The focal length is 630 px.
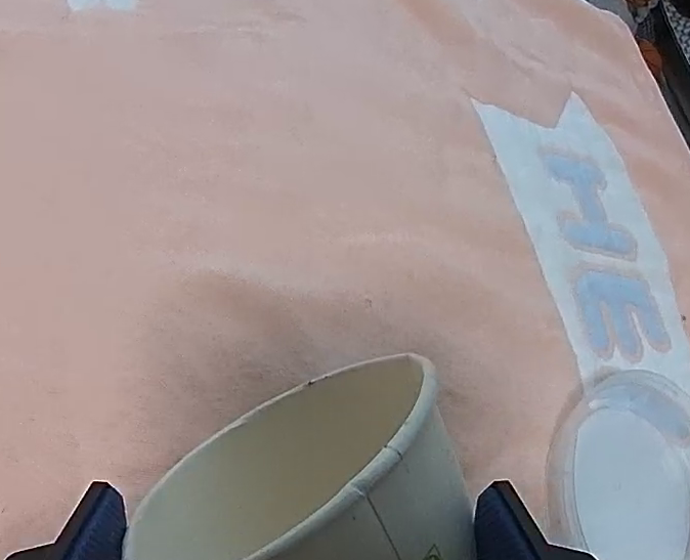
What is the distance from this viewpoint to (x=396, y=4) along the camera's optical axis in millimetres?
313

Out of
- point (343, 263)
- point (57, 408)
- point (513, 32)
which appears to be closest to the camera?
point (57, 408)

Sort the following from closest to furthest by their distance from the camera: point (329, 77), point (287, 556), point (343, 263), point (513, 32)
point (287, 556)
point (343, 263)
point (329, 77)
point (513, 32)

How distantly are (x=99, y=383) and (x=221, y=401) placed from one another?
1.40 inches

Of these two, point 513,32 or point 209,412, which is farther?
point 513,32

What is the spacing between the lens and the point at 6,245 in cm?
17.6

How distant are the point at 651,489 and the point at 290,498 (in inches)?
6.43

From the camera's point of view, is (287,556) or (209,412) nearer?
(287,556)

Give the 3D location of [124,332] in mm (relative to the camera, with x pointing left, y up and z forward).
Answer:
(64, -15, 176)

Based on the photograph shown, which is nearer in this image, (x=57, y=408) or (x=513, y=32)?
(x=57, y=408)

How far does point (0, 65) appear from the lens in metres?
0.210

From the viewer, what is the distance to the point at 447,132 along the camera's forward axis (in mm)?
272

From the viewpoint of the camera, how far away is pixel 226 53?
9.88 inches

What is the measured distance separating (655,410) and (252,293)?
0.172 meters

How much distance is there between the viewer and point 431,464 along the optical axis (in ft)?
0.338

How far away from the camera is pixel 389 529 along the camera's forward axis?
94 mm

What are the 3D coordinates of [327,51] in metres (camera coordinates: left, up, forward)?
(0.007, 0.103, 0.273)

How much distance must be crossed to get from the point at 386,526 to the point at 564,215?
216 mm

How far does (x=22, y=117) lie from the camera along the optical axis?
0.201 meters

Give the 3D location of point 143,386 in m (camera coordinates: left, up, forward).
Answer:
(0.057, -0.030, 0.170)

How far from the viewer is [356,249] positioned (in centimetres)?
22.1

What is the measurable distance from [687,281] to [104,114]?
27.9 cm

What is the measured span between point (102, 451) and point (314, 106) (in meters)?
0.159
